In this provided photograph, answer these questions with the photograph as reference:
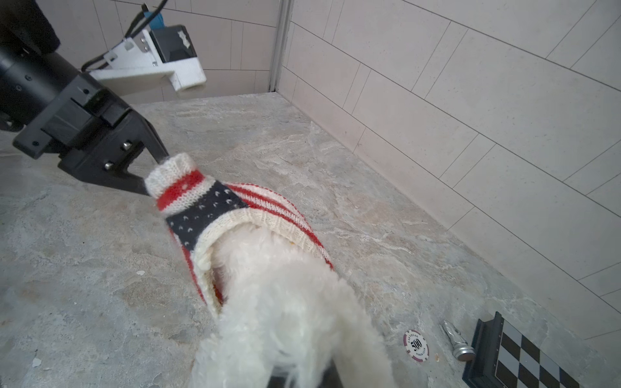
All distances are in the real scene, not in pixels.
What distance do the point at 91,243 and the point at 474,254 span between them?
2.412 feet

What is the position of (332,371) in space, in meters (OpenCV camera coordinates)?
(0.012, 0.053, 0.076)

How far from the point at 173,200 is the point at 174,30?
5.81 inches

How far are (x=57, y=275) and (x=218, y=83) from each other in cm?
63.1

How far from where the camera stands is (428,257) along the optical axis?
0.463 meters

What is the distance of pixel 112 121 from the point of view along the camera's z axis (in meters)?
0.170

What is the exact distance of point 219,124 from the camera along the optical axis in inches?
22.27

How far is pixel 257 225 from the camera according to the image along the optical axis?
14.4 centimetres

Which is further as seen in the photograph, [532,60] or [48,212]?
[532,60]

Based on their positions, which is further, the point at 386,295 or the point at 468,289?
the point at 468,289

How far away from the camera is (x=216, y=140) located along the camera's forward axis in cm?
52.1

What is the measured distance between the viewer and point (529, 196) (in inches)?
17.48

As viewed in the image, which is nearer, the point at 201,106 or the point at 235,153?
the point at 235,153

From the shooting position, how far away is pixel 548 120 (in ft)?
1.295

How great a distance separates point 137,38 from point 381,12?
1.832 ft

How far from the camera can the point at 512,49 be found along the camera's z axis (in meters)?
0.397

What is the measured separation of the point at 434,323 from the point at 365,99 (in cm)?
53.0

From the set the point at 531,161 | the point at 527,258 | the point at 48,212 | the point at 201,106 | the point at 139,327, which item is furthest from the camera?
the point at 201,106

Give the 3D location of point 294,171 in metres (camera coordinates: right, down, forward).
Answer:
(-0.011, -0.083, 0.526)

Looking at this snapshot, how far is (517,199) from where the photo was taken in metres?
0.458

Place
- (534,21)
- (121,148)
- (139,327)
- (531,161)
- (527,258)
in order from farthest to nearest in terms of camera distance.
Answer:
1. (527,258)
2. (531,161)
3. (534,21)
4. (139,327)
5. (121,148)

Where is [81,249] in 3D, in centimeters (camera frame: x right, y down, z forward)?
(-29.4, 5.0, 29.4)

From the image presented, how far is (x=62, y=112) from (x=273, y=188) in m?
0.339
